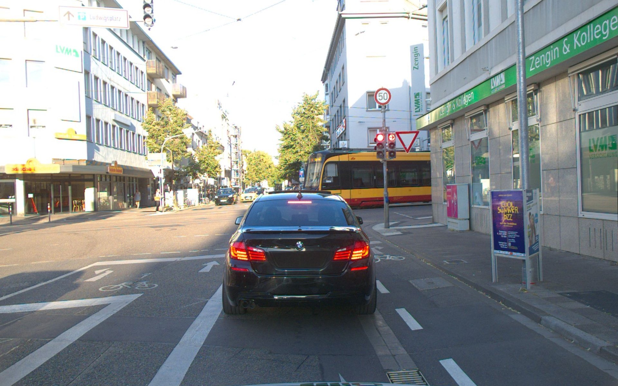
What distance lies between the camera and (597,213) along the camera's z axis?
8962 millimetres

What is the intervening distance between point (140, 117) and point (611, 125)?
46.9 metres

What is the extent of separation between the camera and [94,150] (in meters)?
37.9

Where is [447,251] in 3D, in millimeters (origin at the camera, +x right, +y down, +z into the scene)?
(2832, 1234, 10994)

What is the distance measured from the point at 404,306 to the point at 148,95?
50920 mm

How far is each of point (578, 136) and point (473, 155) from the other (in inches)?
218

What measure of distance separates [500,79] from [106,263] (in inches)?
371

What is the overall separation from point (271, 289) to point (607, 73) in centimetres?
760

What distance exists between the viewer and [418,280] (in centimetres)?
832

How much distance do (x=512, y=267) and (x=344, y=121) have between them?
4166cm

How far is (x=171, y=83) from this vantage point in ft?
213

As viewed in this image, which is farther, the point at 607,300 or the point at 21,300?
the point at 21,300

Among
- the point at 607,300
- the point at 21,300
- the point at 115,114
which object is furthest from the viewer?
the point at 115,114

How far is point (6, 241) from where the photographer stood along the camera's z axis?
16.9 meters

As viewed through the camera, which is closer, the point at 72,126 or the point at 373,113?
the point at 72,126

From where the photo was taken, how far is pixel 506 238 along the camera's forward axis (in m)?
7.26

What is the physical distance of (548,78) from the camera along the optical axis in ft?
34.2

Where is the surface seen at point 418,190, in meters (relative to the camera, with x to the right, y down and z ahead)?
(6.66, 0.05, 32.99)

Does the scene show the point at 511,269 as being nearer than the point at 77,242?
Yes

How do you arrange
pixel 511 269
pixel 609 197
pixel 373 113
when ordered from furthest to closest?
1. pixel 373 113
2. pixel 609 197
3. pixel 511 269

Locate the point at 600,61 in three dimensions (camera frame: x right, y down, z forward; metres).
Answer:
(4.74, -2.02, 8.58)

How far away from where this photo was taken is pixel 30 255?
42.7ft

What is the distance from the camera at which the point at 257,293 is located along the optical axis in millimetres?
5470
